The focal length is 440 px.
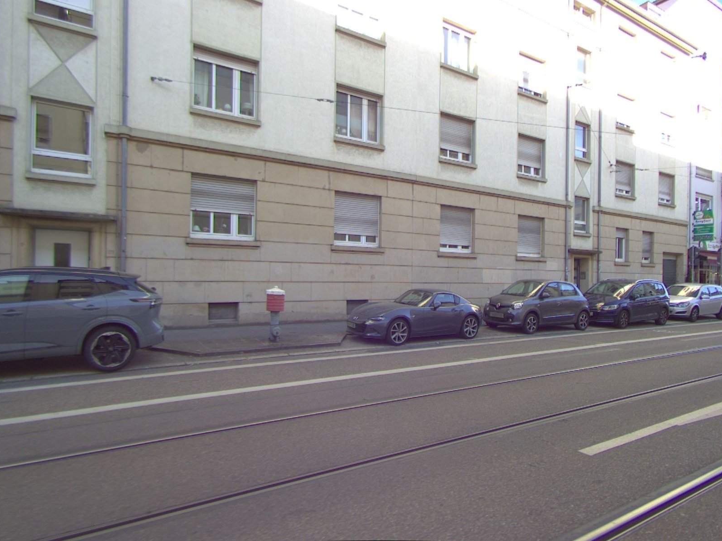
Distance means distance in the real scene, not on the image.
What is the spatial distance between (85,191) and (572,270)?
19384 mm

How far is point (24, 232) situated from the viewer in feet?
33.1

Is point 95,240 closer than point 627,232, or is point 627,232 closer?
point 95,240

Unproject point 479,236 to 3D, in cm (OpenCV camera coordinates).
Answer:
(459, -125, 1688)

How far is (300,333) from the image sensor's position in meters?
10.5

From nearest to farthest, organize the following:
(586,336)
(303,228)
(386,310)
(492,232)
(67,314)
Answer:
(67,314) < (386,310) < (586,336) < (303,228) < (492,232)

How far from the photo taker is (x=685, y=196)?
993 inches

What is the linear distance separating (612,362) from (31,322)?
9309 millimetres

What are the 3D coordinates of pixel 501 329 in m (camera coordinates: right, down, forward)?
(4.11, 1.65, 12.79)

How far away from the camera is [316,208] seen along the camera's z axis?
13456mm

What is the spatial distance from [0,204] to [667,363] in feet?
43.3

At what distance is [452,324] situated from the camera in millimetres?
11324

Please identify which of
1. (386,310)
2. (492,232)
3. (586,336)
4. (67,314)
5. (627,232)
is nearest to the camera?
(67,314)

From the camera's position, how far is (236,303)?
12.3 metres

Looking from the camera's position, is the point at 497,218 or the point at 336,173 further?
the point at 497,218

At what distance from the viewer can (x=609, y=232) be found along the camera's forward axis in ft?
70.1

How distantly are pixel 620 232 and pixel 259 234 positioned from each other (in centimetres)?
1881

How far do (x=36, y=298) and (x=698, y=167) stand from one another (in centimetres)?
3285

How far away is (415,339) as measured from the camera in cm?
1071

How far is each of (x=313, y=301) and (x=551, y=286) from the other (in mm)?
7325

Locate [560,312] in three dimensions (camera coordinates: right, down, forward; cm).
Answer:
(619, 126, 1346)

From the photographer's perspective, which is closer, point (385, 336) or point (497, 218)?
point (385, 336)

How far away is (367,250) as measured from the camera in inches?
565
